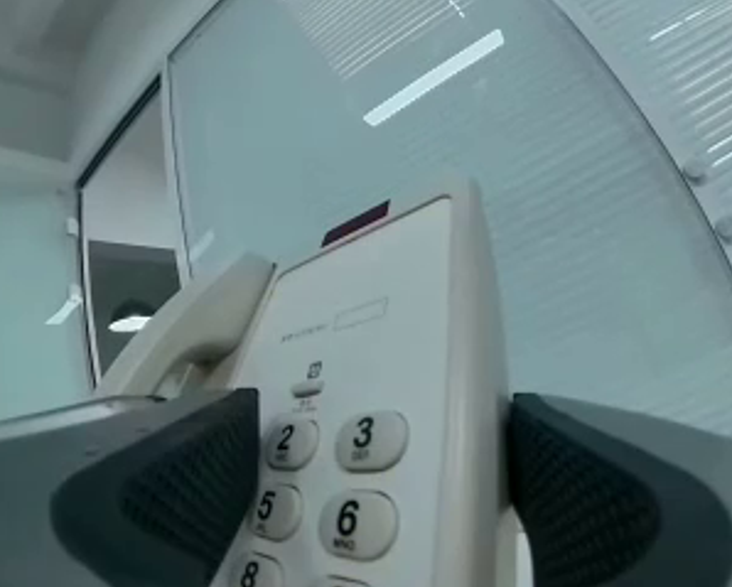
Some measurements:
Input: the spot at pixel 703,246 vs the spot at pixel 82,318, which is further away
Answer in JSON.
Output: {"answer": "spot at pixel 82,318"}
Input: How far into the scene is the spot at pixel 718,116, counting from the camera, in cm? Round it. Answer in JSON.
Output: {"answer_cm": 36}
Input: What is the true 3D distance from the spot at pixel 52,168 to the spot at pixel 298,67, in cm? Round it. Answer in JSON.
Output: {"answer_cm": 149}
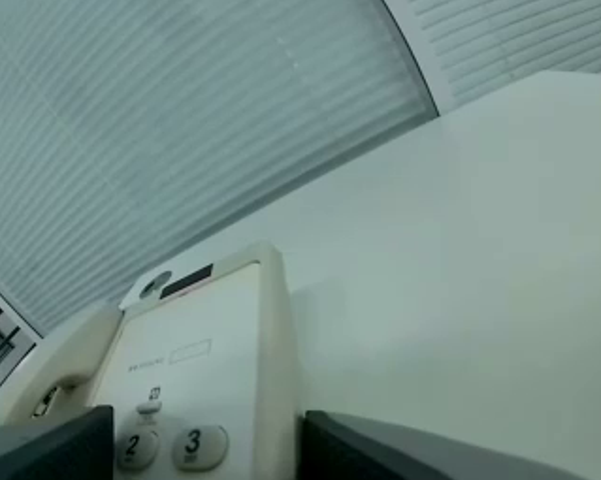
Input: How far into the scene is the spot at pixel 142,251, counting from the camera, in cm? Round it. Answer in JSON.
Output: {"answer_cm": 49}
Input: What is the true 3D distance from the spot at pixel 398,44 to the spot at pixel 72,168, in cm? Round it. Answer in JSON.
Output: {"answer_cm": 56}
